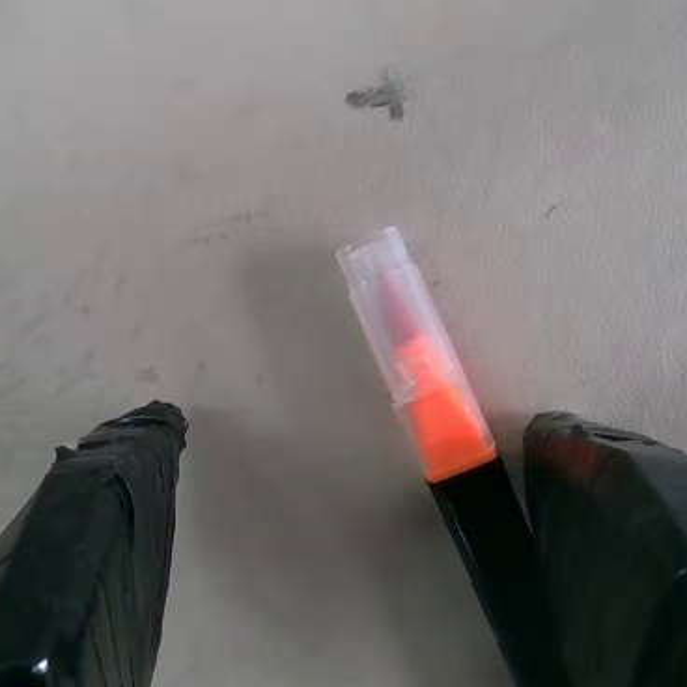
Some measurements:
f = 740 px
In real life, the orange-ended marker is about 3.4 cm long.
